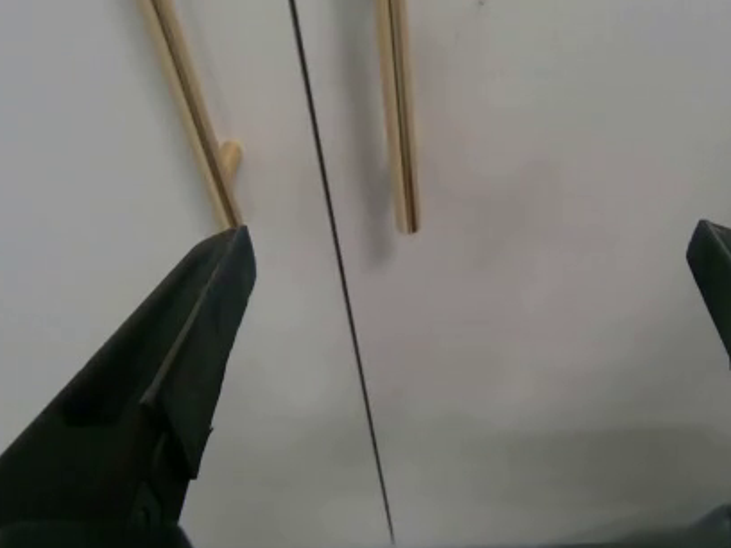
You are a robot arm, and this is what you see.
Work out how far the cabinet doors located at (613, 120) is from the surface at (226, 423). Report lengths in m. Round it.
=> around 0.30 meters
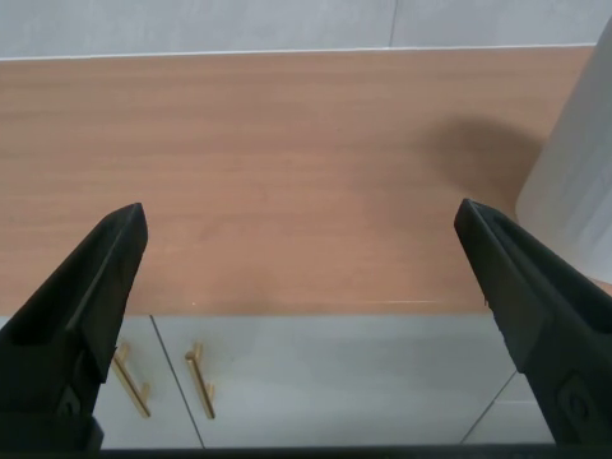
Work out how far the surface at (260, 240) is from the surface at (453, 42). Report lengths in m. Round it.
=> around 0.63 meters
